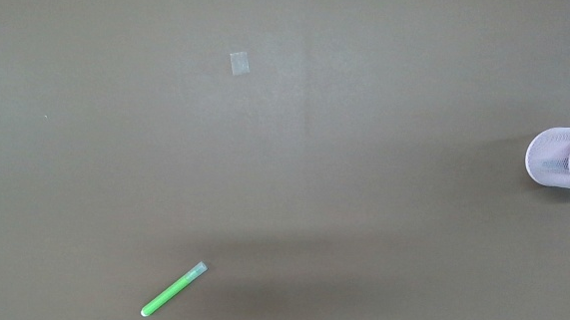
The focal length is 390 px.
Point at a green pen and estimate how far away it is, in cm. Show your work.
Position in the image: (158, 301)
Endpoints: (141, 315), (205, 264)
Size in the image = √((205 - 141)² + (315 - 264)²) = 82 px
True size ≈ 13.6 cm
Distance from the camera = focal length · true size / size in the image = 390 · 13.6 / 82 = 64.7 cm
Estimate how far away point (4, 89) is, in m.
0.58
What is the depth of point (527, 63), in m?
0.52
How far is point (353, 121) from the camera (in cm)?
54.9
